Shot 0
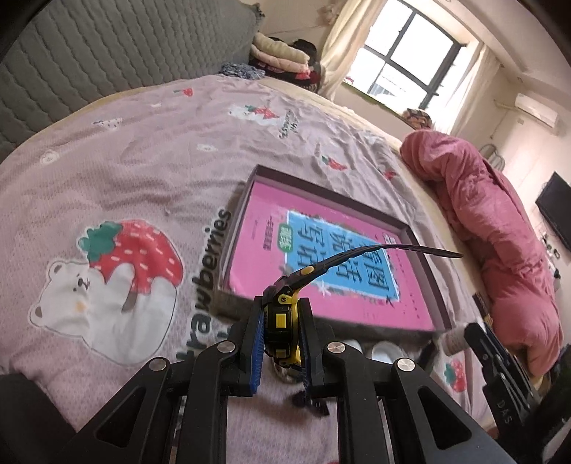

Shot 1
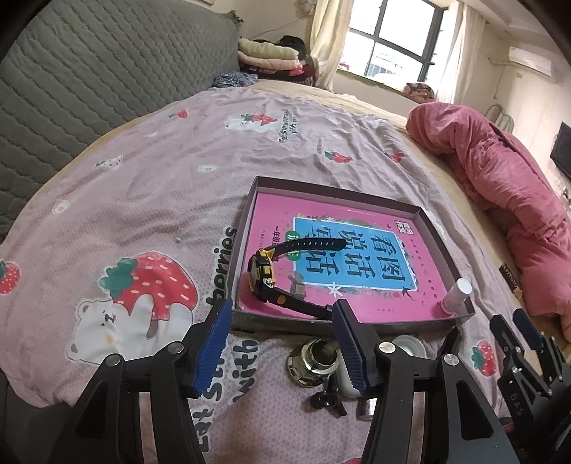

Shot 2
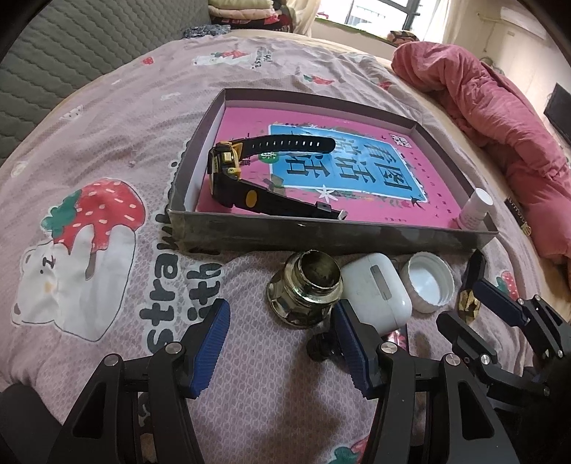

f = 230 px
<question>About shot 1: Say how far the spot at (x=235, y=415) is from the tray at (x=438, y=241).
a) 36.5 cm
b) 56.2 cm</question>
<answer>a)</answer>
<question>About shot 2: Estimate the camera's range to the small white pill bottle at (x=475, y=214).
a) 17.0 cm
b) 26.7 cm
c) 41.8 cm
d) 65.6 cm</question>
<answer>a)</answer>
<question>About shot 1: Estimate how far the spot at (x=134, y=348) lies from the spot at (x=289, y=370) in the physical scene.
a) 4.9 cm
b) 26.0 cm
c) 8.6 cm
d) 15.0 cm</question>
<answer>d)</answer>
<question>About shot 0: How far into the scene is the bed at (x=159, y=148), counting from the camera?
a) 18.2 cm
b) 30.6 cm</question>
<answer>b)</answer>
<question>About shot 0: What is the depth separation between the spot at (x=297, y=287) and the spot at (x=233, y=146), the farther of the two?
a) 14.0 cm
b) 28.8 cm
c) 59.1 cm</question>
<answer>b)</answer>
